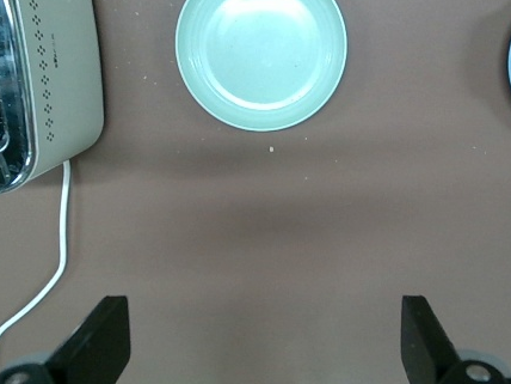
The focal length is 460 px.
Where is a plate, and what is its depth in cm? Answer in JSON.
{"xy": [262, 44], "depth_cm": 55.2}
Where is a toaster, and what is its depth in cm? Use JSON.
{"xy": [7, 104], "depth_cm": 38.5}
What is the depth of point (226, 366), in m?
0.650
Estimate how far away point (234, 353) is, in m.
0.646
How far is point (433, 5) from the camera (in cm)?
55.5
